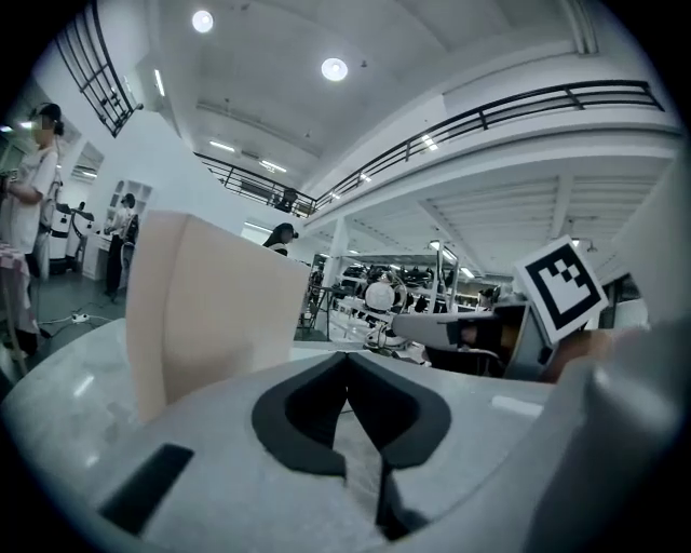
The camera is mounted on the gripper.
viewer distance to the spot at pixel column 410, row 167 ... 1.88 metres
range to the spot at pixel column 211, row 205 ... 2.62 metres
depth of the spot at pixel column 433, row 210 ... 2.49 metres
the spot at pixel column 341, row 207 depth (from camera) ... 3.39 metres
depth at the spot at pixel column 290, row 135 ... 5.00 metres
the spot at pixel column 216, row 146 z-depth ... 4.97 metres
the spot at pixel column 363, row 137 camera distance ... 3.76 metres
